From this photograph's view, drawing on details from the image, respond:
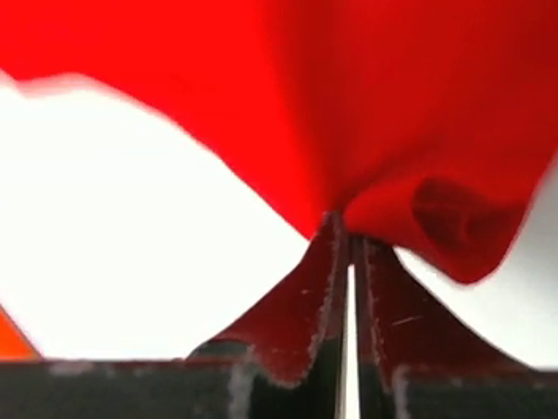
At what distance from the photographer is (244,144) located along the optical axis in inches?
7.52

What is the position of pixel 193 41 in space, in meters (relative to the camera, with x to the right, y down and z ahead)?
(-0.026, -0.052, 0.196)

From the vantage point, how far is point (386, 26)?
0.14 metres

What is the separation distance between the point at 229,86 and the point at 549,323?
113 millimetres

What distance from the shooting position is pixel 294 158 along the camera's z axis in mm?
173

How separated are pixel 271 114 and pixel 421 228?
5.8 cm

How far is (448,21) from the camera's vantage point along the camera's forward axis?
0.433ft

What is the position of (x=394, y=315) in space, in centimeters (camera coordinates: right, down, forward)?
(1.7, 1.6, 9.0)

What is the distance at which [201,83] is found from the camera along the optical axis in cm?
20.2

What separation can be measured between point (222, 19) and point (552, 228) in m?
0.11

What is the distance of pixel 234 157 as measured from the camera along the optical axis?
0.644 feet

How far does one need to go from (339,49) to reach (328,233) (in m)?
0.05

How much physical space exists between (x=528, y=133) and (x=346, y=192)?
5.0cm

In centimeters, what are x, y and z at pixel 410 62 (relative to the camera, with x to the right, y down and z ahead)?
(3.1, -3.4, 14.2)

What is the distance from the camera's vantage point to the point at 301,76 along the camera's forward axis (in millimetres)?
165

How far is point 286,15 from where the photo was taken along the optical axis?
162mm

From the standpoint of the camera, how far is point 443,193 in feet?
0.47
